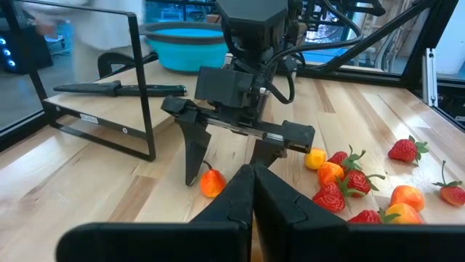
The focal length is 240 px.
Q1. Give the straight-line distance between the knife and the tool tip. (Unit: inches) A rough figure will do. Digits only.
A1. 13

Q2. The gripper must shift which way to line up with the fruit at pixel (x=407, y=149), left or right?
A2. right

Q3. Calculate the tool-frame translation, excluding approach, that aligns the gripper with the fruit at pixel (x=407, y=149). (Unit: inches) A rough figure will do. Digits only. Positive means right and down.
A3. (10, 3)

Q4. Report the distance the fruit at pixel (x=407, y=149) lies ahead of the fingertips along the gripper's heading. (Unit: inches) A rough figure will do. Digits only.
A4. 9

